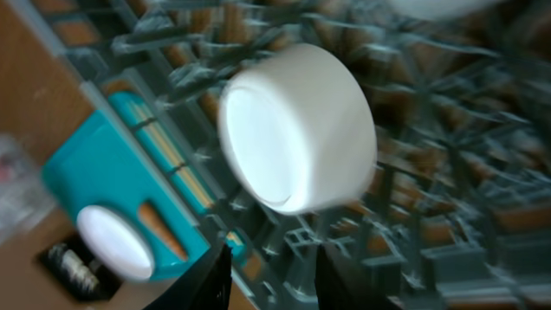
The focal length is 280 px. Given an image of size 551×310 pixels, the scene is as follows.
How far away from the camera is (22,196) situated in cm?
63.0

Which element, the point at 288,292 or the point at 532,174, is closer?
the point at 532,174

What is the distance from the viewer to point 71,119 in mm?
452

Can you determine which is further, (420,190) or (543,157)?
(420,190)

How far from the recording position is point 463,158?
0.759 feet

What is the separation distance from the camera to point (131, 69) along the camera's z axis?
0.880ft

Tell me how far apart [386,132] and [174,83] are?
0.714 ft

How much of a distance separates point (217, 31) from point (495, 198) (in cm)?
28.9

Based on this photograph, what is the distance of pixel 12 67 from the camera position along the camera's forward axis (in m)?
0.450

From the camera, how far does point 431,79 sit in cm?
21.7

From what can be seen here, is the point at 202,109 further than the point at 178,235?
No

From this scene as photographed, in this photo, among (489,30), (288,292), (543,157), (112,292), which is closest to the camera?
(489,30)

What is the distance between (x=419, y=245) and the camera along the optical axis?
10.82 inches

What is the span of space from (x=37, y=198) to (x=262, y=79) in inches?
28.95

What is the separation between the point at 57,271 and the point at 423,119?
0.908 metres

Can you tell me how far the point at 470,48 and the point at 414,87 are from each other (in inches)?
1.71

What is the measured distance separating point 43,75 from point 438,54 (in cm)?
53.1

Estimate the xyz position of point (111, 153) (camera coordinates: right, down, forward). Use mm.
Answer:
(-263, -2, 444)

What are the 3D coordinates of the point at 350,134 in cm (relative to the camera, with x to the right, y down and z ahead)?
(4.6, -1.3, 17.4)

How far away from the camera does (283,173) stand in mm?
184

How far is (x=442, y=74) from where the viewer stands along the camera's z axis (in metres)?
0.212

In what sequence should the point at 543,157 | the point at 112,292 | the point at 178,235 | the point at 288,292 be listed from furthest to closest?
the point at 112,292 > the point at 178,235 > the point at 288,292 > the point at 543,157

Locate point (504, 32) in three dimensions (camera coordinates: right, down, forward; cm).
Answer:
(15.0, -8.0, 18.4)
